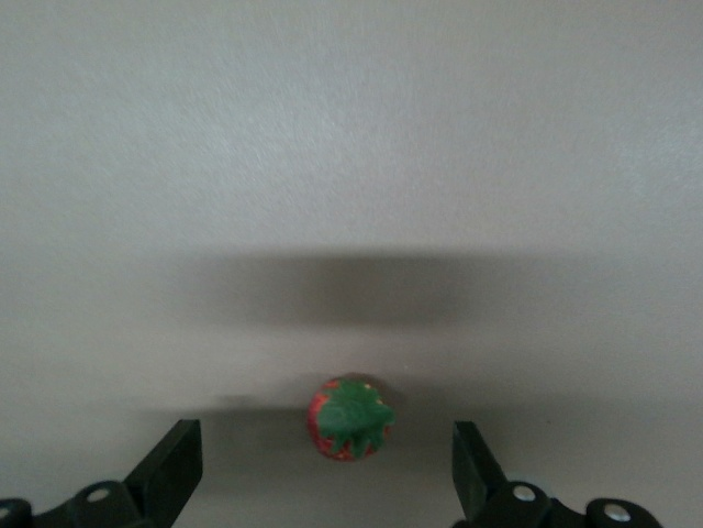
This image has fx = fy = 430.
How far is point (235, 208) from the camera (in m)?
0.17
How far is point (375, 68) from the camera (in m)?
0.16
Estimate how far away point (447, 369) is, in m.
0.18
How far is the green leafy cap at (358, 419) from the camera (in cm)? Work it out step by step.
Actual size ≈ 2.6 cm
Opposite edges: (318, 412), (388, 425)
Apparent size = √((388 - 318)² + (425 - 412)²) = 71 px
Depth = focal length · actual size / apparent size = 430 · 2.6 / 71 = 15.7 cm
